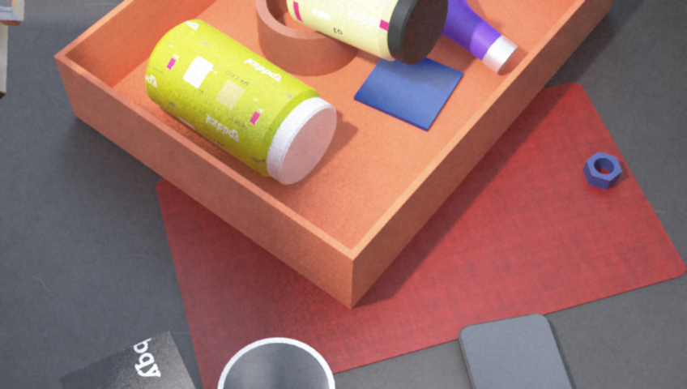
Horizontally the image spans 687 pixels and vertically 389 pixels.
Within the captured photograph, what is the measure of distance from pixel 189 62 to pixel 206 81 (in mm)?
23

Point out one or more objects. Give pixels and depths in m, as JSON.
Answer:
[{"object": "tile", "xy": [409, 90], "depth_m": 0.827}, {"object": "jar", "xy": [240, 101], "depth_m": 0.729}]

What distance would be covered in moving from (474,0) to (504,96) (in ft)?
0.589

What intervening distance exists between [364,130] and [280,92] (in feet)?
0.350

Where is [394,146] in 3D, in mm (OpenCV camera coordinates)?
(43, -41, 800)

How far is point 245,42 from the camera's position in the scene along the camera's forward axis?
86.2 cm

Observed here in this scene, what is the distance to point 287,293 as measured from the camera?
2.377 ft

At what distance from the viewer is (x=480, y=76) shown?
0.844 m

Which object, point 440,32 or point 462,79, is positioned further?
point 462,79

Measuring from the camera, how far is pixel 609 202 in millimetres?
775

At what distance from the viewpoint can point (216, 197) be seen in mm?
737

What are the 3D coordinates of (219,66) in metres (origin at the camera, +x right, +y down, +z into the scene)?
(-0.097, -0.100, 0.742)

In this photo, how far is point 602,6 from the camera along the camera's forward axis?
2.830 feet

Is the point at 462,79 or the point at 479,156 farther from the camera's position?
the point at 462,79

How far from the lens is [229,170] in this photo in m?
0.696

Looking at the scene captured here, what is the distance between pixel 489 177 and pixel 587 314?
0.139 metres

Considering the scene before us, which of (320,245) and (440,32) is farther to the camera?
(440,32)

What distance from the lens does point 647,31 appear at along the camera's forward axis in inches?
34.76
